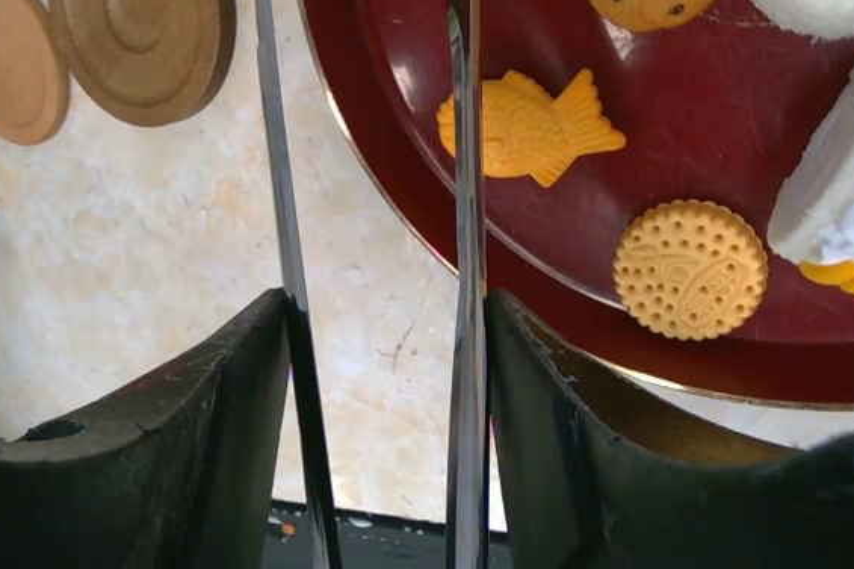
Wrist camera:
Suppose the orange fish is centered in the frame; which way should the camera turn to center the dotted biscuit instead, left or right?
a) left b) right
b) right
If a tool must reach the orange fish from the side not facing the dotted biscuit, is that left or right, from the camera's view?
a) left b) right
a) left
